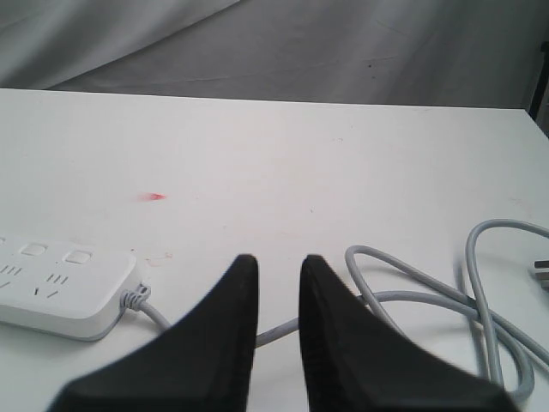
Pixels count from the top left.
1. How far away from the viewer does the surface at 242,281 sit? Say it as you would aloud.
Ten centimetres.
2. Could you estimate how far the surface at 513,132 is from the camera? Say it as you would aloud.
Fifty-eight centimetres.
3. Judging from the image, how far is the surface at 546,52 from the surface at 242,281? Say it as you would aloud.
One hundred thirty-two centimetres.
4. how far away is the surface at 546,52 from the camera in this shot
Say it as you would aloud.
One hundred thirteen centimetres.
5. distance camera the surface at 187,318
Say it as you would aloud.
Eight centimetres.
